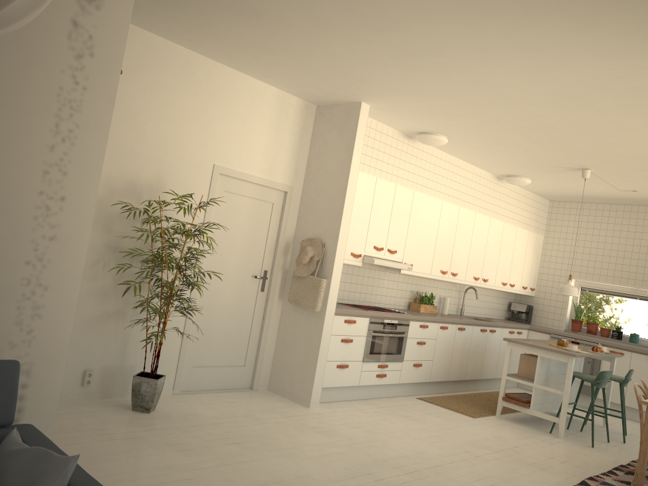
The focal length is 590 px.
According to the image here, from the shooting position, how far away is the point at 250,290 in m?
5.63

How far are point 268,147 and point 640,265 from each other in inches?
227

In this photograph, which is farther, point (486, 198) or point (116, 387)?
point (486, 198)

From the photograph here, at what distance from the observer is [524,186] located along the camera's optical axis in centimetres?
839

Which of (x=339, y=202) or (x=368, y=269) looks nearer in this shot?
(x=339, y=202)

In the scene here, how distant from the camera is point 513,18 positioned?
10.9 ft

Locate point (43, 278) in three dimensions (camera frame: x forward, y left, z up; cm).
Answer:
(254, 120, -15)

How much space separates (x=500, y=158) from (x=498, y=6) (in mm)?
3866

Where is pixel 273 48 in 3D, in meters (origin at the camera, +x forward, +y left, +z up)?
(4.50, 0.39, 1.49)

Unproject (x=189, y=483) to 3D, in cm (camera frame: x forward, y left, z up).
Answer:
(332, 76, -135)

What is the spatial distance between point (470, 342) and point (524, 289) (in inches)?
76.5

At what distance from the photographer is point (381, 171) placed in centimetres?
626

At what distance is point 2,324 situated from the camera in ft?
8.00

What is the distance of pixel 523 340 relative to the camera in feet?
21.3

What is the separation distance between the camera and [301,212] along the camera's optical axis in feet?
19.3

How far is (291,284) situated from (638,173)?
4.05 m

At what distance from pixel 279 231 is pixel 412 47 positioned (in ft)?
7.90

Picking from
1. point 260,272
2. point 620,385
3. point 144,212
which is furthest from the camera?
point 620,385

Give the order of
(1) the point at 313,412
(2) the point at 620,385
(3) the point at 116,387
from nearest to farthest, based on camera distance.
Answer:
(3) the point at 116,387
(1) the point at 313,412
(2) the point at 620,385

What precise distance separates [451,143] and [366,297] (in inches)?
78.7

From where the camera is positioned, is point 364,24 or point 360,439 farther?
point 360,439

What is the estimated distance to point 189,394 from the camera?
204 inches

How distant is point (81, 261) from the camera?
8.68 ft
